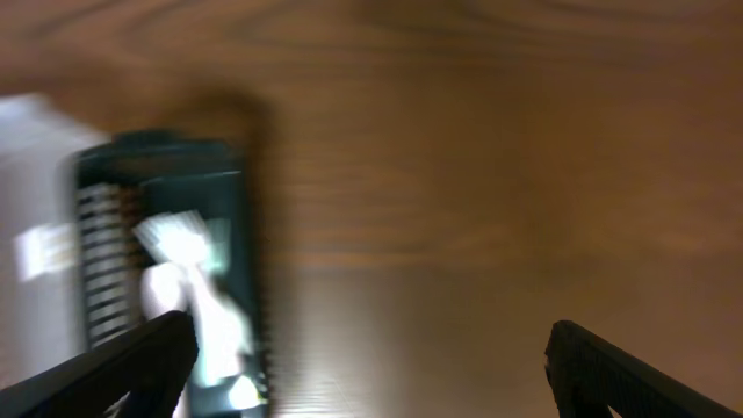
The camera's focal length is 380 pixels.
Operator: Where is the black container located at 153,173 left-right relative to the gripper fingers, and how far? (in mm) No need to be exact. Just the number. Count left as positive.
Robot: 199
Operator: How far is it, along the gripper's heading, from the fingertips to the black container located at 153,173? (in mm) No need to be exact. Just the number.
Robot: 253
